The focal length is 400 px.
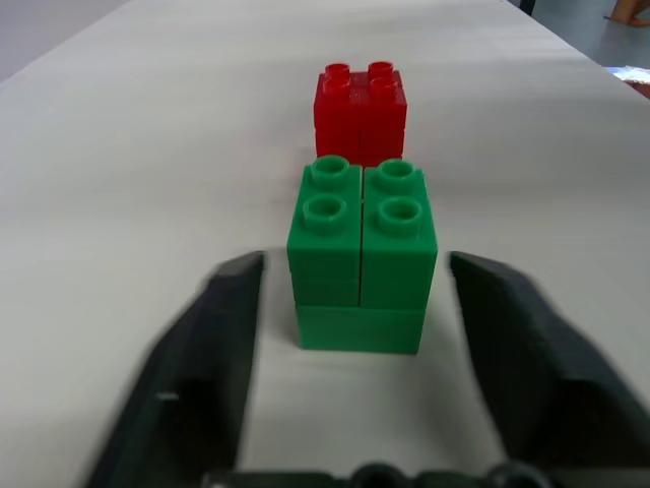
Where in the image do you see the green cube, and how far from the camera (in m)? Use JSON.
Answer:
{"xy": [368, 249], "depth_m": 0.087}

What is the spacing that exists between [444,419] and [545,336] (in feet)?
0.110

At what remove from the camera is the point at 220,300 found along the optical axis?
0.084m

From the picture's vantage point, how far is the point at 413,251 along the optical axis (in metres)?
0.085

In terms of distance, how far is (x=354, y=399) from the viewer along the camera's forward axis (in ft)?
0.310

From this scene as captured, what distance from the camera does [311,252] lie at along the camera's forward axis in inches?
3.47

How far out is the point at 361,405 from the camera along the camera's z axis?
93 mm

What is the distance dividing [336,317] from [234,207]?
0.240ft

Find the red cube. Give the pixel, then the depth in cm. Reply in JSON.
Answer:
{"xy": [360, 109], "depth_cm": 13.1}

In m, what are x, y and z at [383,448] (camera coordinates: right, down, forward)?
(0.013, 0.043, 0.085)

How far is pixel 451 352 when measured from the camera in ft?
0.334

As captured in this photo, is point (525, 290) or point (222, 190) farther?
point (222, 190)

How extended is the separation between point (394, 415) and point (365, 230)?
0.043 m

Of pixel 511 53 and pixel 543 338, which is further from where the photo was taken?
pixel 511 53

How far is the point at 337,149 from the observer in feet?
0.463

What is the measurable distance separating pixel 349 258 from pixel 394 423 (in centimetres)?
3.8

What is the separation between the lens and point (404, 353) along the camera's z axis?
103 millimetres

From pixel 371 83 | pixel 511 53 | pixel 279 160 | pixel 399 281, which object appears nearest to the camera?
pixel 399 281

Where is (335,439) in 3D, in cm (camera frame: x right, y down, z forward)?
(0.3, 4.2, 8.7)
